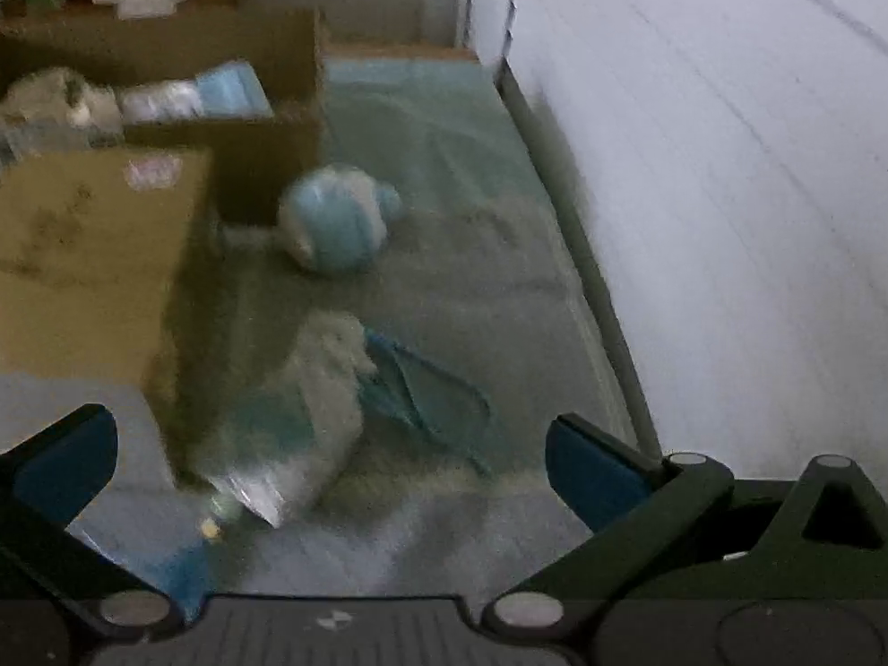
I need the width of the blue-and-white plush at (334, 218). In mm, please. ~47 mm
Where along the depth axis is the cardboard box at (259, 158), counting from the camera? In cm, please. ~29.9 cm
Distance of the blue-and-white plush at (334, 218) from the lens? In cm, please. ~27.6 cm
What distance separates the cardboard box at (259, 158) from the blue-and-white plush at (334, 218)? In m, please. ~0.050 m
